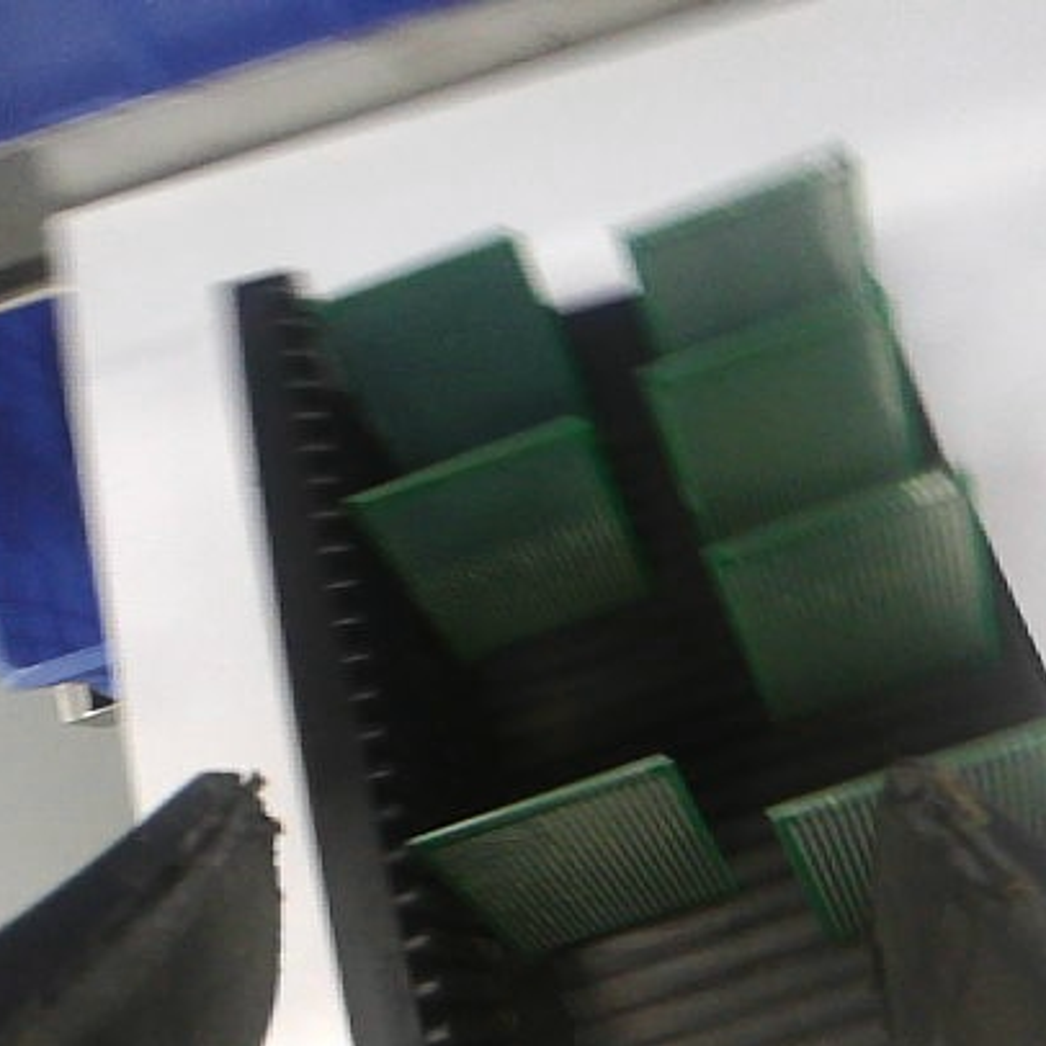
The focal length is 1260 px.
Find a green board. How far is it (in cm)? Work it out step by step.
Location: (609, 851)
Endpoints: (465, 901), (702, 822)
Apparent size = sqrt((702 - 465)^2 + (901 - 822)^2) = 250 px
Physical size ≈ 5.9 cm
Distance from the camera = focal length * physical size / apparent size = 1260 * 5.9 / 250 = 29.7 cm
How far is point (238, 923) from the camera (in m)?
0.10
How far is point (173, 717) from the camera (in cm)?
38.9
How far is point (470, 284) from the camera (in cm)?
32.9
